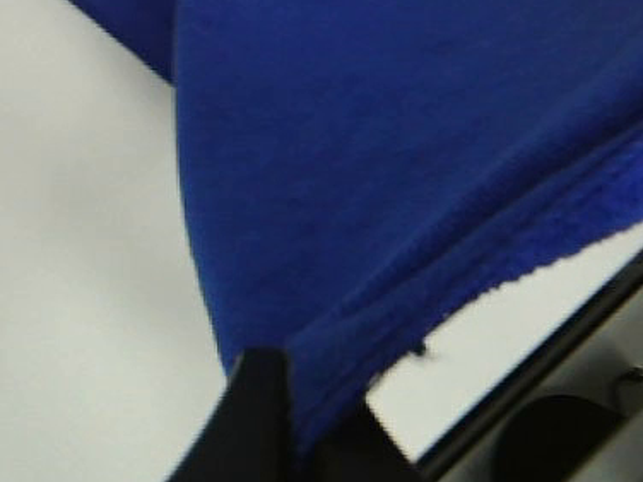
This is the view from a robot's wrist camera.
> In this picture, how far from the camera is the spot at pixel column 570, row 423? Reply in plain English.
I'd estimate 719 millimetres.
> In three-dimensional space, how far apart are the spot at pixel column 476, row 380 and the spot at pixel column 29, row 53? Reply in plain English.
About 268 millimetres apart.
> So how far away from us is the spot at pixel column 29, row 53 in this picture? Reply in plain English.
The camera is 402 millimetres from the spot at pixel column 29, row 53.
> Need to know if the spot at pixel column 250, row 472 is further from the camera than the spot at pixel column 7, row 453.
Nope.
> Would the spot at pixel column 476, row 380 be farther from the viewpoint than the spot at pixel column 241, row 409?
Yep.
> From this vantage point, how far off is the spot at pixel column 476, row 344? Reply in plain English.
Maybe 419 millimetres.
